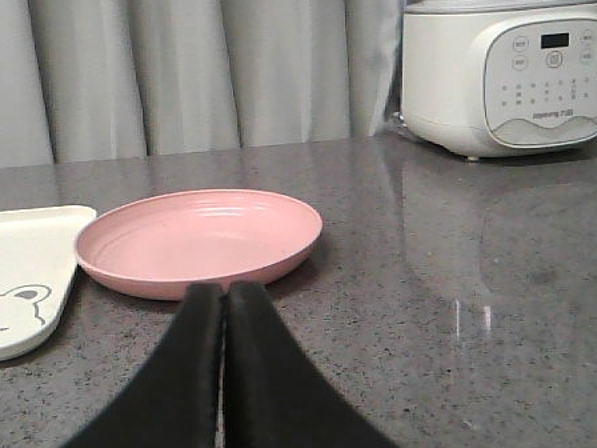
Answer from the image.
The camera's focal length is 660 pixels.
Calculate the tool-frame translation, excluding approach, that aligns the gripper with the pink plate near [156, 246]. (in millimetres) left: 54; down: 189
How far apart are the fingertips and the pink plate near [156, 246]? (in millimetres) 436
